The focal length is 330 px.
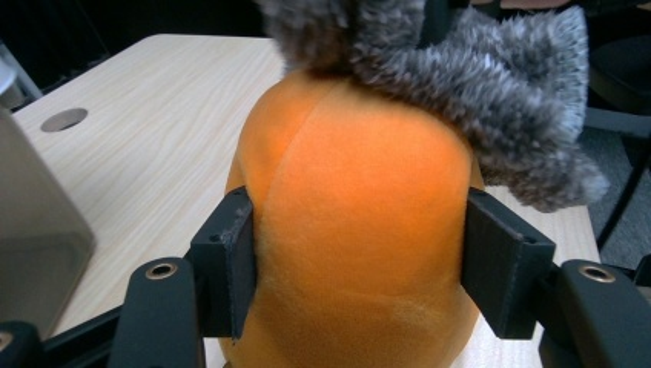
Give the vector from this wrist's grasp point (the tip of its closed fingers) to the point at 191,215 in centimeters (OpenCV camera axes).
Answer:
(-11.4, 1.7, 14.5)

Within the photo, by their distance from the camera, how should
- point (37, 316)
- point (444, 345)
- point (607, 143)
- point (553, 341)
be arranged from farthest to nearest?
point (607, 143)
point (37, 316)
point (444, 345)
point (553, 341)

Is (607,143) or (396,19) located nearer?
(396,19)

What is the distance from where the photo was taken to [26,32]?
1.842 meters

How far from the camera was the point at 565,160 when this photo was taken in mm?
99

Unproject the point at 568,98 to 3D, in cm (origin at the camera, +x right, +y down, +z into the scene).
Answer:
(6.9, -2.4, 9.3)

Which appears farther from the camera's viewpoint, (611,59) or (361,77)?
(611,59)

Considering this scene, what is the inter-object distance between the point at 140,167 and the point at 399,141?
0.970 ft

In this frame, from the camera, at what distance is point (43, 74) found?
1970 millimetres

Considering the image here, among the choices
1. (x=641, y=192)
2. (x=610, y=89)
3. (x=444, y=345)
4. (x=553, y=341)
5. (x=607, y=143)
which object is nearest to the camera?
(x=553, y=341)

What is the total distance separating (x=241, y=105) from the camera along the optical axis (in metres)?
0.369

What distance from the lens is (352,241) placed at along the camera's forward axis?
78mm

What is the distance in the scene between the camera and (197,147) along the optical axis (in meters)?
0.321

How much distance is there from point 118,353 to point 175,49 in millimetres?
549

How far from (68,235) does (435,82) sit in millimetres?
249

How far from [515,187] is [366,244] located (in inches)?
2.18

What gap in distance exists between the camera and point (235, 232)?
0.235 feet

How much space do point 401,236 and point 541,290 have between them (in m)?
0.031

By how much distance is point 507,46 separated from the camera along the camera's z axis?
0.097 metres

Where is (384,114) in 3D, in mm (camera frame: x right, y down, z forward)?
(14, -17, 81)

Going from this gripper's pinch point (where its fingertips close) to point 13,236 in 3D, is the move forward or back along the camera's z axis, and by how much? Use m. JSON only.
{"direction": "forward", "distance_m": 0.068}

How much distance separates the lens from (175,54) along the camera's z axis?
0.491 meters

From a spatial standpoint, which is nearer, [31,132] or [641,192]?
[31,132]

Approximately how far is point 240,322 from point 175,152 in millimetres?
280

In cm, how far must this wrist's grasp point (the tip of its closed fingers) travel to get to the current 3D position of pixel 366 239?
3.6

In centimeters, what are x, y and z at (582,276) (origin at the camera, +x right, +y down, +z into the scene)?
(4.9, 1.8, 6.3)

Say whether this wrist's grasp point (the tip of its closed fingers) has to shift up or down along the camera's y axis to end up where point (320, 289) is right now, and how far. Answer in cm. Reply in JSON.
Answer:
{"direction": "down", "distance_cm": 1.8}
